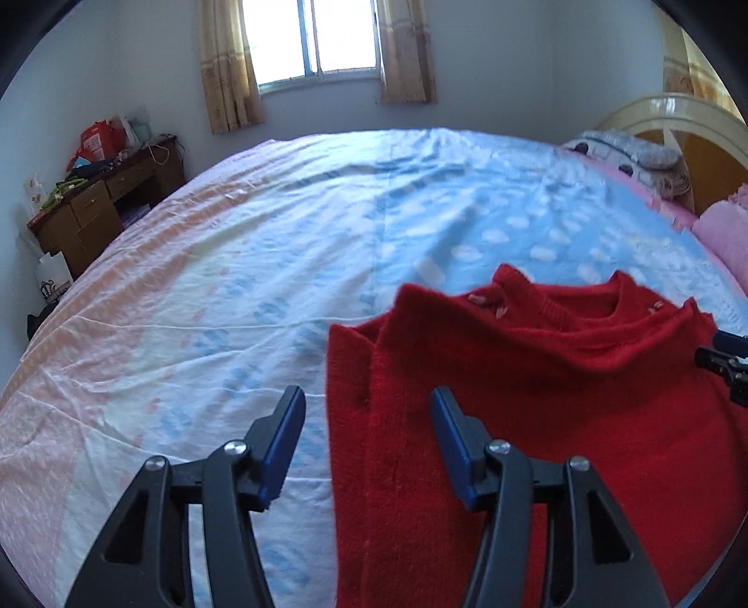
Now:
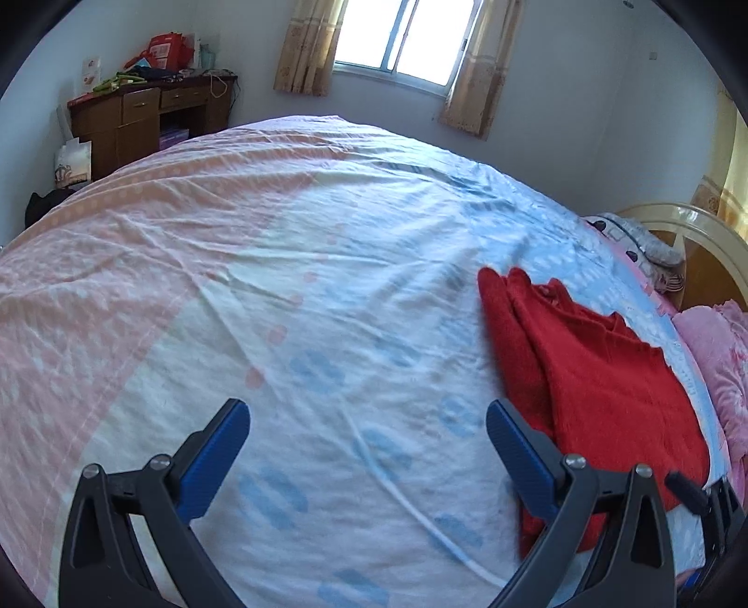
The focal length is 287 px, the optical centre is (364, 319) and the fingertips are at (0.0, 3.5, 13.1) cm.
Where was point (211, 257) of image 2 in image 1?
[95, 401]
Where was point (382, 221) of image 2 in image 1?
[250, 282]
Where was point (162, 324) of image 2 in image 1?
[69, 478]
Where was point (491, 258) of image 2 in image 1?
[389, 277]
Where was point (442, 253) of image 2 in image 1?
[311, 303]
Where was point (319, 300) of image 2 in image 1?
[155, 436]
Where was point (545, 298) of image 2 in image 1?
[483, 309]
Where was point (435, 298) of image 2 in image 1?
[276, 394]
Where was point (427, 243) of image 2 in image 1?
[299, 293]
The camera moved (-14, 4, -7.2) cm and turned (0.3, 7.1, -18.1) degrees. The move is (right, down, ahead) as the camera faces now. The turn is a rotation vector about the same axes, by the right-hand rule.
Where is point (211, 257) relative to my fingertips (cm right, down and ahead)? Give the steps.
In image 1: (95, 401)
Lens distortion: too large to triangulate
Estimated depth ~ 19.3 cm
Right of the camera ~ -11.7 cm
Down from the camera ~ -4.7 cm
From the fingertips = (right, down, depth) - fingertips = (-11.7, -4.7, 19.3) - (0.0, 3.5, 13.1) = (-11.7, -8.2, 6.2) cm
Between the fingers? no
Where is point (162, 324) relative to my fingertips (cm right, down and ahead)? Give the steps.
In image 1: (69, 478)
Lens distortion: too large to triangulate
Estimated depth ~ 14.0 cm
Right of the camera ~ -12.0 cm
Down from the camera ~ 0.3 cm
From the fingertips = (right, down, depth) - fingertips = (-12.0, 0.3, 14.0) - (0.0, 3.5, 13.1) = (-12.0, -3.2, 0.9) cm
Between the fingers? no
